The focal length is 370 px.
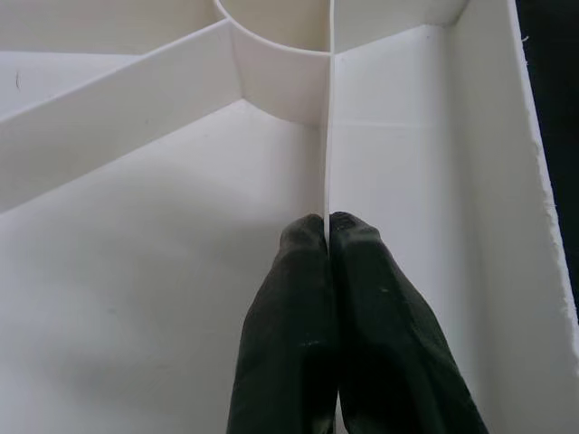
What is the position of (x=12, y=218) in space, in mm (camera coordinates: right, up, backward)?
(-110, 0, -142)

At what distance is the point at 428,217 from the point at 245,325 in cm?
9.6

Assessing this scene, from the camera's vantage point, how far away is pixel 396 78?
16.0cm

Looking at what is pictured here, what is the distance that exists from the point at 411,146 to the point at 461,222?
3.6 cm

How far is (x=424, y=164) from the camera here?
0.146 meters

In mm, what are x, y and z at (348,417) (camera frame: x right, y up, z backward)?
(10, -38, -69)

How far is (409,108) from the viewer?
156 mm

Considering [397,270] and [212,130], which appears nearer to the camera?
[397,270]

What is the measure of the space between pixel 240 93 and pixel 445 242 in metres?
0.103

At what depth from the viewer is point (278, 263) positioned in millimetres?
72

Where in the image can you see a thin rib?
[327, 136]

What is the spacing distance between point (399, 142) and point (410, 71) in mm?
35

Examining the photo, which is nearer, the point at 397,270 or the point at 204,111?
the point at 397,270

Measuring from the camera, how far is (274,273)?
70 mm

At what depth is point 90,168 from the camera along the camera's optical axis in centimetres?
15.7

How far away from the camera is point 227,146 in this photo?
0.159 m

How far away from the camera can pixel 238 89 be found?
0.506 ft
